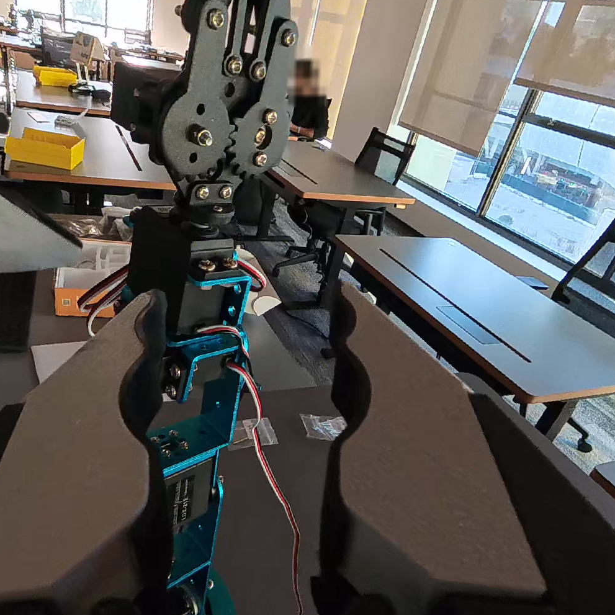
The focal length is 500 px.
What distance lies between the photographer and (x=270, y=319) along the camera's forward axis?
2.980 m

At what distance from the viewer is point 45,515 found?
66mm

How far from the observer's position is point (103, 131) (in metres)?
2.841

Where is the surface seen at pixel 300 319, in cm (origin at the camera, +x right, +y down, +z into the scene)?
(-6.8, 8.1, 305.0)

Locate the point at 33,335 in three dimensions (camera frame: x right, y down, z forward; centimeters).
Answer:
(-69.6, 7.2, 118.0)

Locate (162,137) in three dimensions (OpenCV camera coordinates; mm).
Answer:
(-43, -49, 143)

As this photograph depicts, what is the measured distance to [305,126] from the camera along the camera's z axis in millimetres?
4649

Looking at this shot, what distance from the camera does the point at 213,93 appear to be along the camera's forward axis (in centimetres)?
14.7

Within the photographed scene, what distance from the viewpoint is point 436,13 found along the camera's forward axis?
475.1 centimetres

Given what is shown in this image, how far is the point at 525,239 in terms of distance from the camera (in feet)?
13.976

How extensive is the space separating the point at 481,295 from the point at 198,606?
208.2 cm

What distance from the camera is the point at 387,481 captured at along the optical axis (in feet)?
0.253

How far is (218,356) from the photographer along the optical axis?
20.0 centimetres
